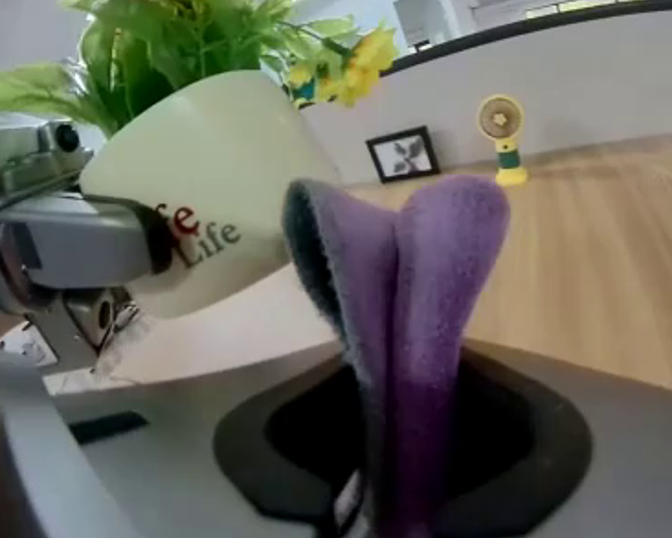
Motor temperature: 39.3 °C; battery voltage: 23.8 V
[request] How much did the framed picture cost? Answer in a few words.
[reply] Can't tell from the photo.
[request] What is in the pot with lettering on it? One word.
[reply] Plant
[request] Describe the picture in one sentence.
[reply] A wrist or gripper camera looks over a wooden surface with a folded purple fuzzy item close up, a pale pot of green leaves and yellow flowers, a small framed picture and a little yellow fan.
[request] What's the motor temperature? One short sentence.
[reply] The motor temperature is 39.3 °C.
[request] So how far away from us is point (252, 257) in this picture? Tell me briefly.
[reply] 4 inches from the camera.
